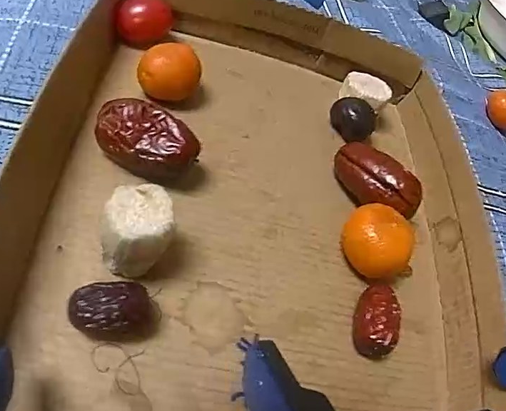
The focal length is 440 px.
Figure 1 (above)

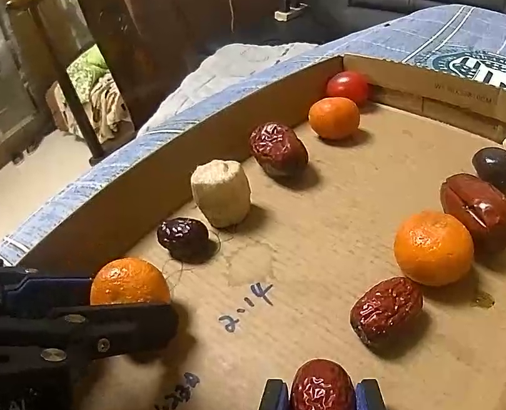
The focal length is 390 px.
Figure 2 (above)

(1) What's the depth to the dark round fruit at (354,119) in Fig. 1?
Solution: 230 millimeters
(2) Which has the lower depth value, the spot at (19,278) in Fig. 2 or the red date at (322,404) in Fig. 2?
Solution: The red date at (322,404) in Fig. 2
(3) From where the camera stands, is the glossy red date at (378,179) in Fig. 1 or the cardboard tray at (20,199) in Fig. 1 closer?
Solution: The cardboard tray
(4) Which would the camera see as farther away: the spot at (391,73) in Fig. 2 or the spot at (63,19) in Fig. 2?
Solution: The spot at (63,19) in Fig. 2
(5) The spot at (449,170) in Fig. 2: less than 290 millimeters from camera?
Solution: Yes
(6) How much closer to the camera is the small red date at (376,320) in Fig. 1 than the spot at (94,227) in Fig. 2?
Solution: 30 millimeters
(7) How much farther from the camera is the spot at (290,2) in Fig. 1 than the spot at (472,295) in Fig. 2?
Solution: 199 millimeters
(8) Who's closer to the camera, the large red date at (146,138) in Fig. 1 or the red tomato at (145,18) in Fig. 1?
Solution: The large red date
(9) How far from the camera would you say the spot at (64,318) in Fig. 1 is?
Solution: 134 millimeters
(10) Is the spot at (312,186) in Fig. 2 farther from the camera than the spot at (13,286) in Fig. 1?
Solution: Yes
